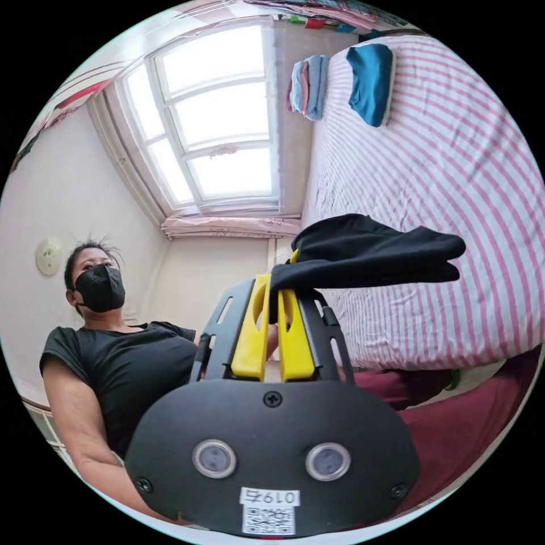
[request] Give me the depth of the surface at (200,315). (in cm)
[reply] 292.9 centimeters
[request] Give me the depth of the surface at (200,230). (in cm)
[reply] 353.0 centimeters
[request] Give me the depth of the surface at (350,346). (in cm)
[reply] 102.1 centimeters
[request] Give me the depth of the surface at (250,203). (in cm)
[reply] 332.2 centimeters
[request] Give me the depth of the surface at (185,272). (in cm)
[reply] 340.5 centimeters
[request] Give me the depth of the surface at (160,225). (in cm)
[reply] 343.1 centimeters
